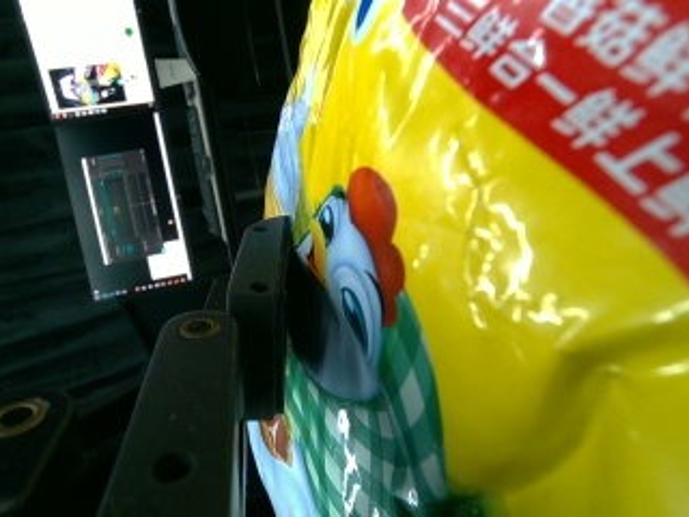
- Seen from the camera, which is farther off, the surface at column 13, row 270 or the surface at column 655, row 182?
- The surface at column 13, row 270
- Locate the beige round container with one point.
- I can't find the beige round container in this picture.
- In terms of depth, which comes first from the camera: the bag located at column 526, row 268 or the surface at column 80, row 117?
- The bag located at column 526, row 268
